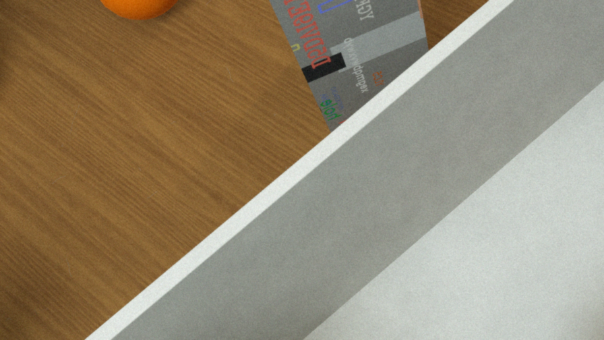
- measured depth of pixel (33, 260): 53.3 cm
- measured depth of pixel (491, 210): 47.2 cm
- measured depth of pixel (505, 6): 33.1 cm
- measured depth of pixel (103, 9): 60.2 cm
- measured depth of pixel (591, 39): 42.3 cm
